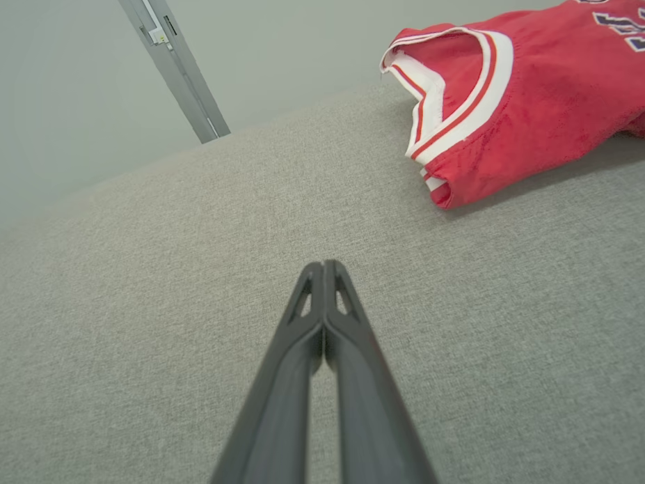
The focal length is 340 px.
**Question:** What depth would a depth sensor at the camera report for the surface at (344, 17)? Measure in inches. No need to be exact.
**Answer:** 26

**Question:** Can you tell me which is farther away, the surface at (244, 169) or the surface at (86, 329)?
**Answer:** surface at (244, 169)

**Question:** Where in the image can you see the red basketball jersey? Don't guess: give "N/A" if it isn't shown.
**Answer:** (563, 84)

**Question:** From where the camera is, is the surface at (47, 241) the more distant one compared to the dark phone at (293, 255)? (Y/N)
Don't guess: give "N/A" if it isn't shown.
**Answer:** N/A

